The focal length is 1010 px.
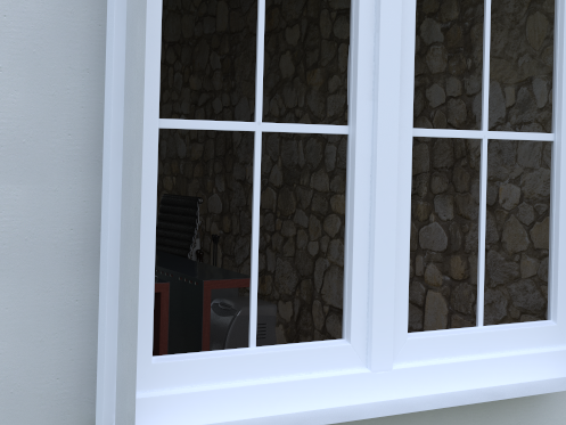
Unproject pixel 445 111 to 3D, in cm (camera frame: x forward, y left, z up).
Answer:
(478, -78, 48)

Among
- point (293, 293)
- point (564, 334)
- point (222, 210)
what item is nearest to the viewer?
point (564, 334)

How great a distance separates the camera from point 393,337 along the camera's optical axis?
2746 millimetres

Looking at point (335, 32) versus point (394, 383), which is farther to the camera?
point (335, 32)

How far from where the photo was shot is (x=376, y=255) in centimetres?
268

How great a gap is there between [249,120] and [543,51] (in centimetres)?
276

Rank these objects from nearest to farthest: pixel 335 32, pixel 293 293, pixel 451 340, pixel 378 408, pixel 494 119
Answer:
pixel 378 408
pixel 451 340
pixel 494 119
pixel 335 32
pixel 293 293

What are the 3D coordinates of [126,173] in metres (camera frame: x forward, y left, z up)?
(2.30, 0.35, 0.09)

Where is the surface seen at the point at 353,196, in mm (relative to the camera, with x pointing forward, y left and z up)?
(2657, -186, 42)

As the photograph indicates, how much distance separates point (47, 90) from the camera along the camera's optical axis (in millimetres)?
2369

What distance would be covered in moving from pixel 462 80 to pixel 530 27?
496 mm

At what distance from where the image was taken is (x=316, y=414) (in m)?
2.59

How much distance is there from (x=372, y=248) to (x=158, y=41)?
795 mm

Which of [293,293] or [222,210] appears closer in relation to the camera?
[293,293]

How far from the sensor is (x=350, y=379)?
8.77 feet

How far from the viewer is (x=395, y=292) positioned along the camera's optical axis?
2741 millimetres

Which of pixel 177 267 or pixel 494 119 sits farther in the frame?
pixel 177 267

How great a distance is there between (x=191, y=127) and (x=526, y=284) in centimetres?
231

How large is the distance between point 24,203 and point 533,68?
8.43 feet

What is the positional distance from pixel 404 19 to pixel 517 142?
1783 millimetres

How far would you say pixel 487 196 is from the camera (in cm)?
451

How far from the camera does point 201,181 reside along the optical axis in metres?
7.27

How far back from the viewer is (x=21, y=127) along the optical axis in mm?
2348
